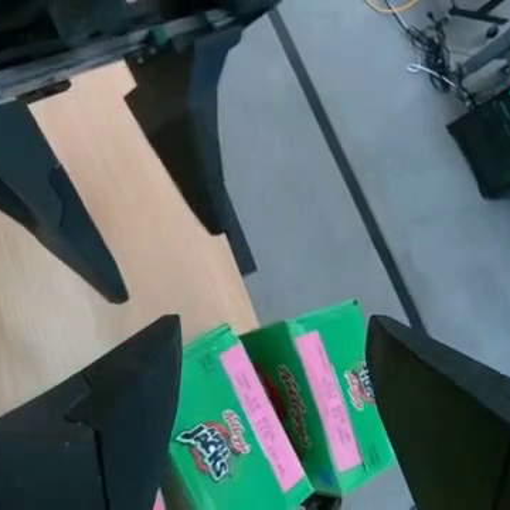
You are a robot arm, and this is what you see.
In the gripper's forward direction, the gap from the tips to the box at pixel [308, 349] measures 6.4cm.
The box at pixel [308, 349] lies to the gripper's right.
